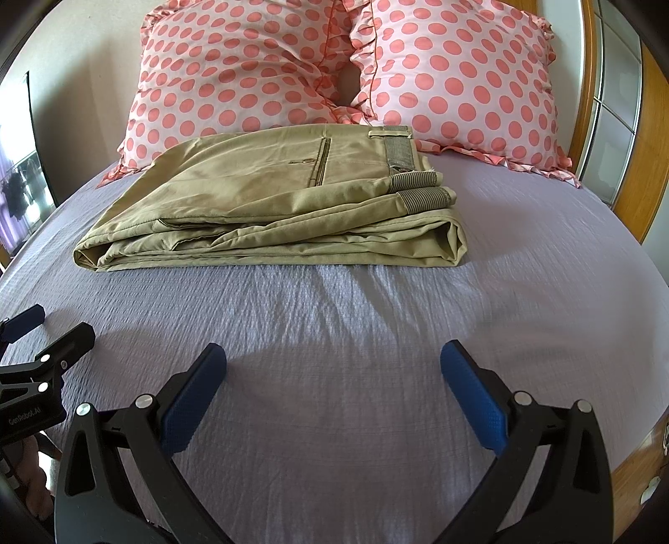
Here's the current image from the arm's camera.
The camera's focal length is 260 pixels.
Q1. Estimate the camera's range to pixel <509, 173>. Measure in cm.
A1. Roughly 29.7 centimetres from the viewpoint.

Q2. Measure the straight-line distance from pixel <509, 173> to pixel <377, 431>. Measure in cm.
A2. It comes to 38.5 centimetres.

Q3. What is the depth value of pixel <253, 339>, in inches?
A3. 4.8 inches, roughly.

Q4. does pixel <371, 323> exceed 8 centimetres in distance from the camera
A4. yes

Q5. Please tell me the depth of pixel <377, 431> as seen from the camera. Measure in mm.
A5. About 91 millimetres.

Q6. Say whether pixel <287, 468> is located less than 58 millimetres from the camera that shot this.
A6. no

